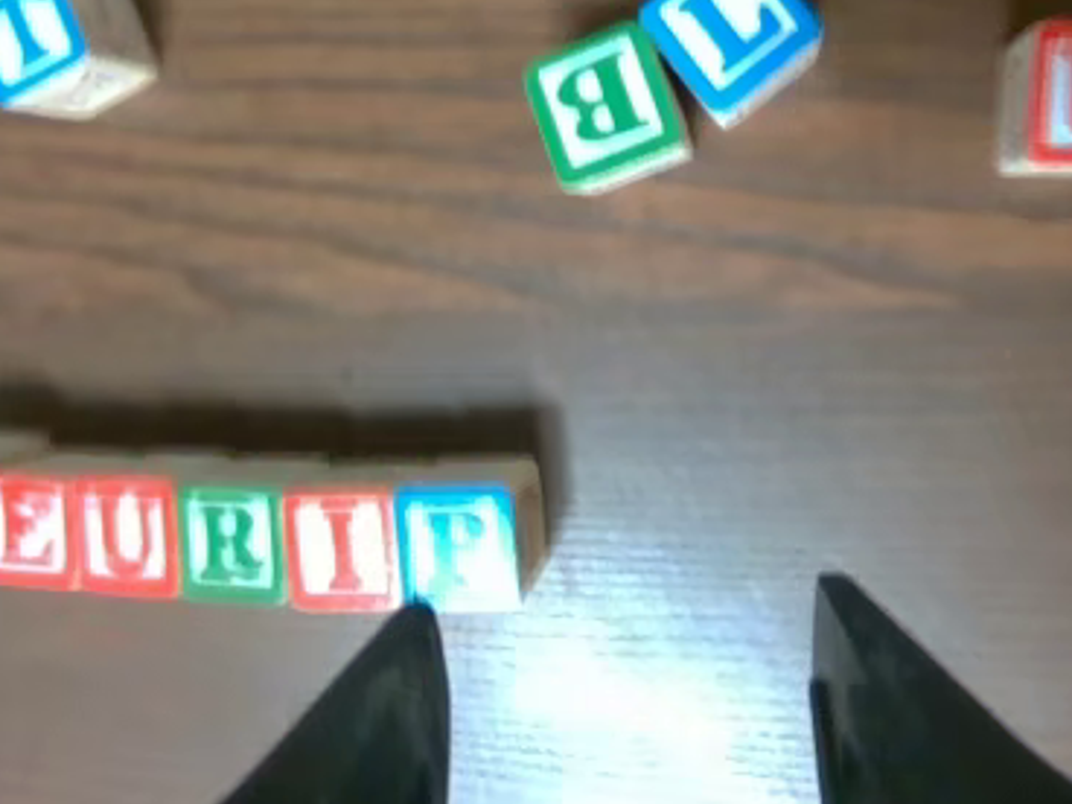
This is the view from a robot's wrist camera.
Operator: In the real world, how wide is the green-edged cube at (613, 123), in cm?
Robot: 3.0
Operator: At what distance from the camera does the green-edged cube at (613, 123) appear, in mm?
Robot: 214
